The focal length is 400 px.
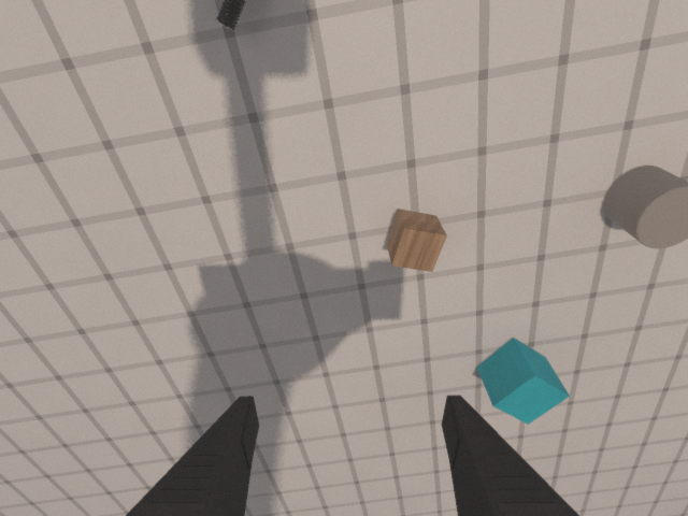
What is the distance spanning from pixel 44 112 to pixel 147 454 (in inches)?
10.18

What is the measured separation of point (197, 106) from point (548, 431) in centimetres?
33.9

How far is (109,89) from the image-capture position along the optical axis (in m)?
0.175

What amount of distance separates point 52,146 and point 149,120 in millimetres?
49

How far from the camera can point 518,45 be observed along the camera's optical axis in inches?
6.79

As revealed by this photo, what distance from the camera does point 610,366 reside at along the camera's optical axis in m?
0.284

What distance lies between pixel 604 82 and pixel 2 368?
1.238 ft

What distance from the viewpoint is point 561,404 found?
305 mm

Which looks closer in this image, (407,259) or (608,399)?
(407,259)

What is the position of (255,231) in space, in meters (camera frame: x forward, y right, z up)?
(0.215, -0.047, 0.014)

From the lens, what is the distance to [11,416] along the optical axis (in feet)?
0.940

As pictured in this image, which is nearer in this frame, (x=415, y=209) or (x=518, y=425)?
(x=415, y=209)

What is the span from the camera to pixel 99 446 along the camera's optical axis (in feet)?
1.014

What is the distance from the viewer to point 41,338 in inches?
9.79

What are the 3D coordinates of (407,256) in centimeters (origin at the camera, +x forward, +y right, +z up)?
(20.2, 3.2, 0.1)

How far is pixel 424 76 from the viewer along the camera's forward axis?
0.178 metres

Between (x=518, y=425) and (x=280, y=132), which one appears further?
(x=518, y=425)
